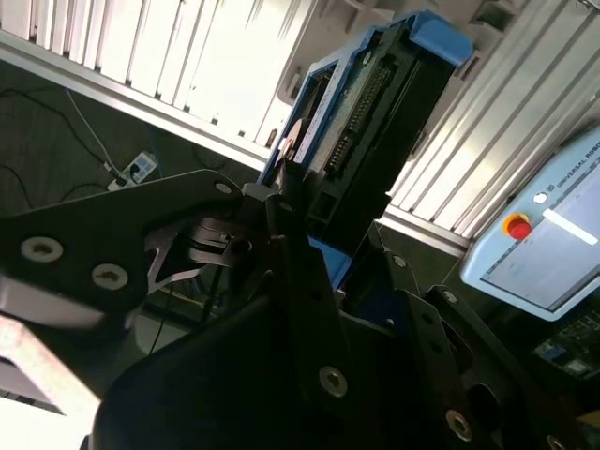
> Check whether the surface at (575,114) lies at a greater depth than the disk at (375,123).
Yes
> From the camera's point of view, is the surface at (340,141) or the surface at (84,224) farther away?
The surface at (340,141)
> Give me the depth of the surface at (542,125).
50.0 centimeters
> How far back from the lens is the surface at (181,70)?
47.7 centimeters
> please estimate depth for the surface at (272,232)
10.3 centimeters
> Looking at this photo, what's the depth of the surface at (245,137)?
52.3 centimeters
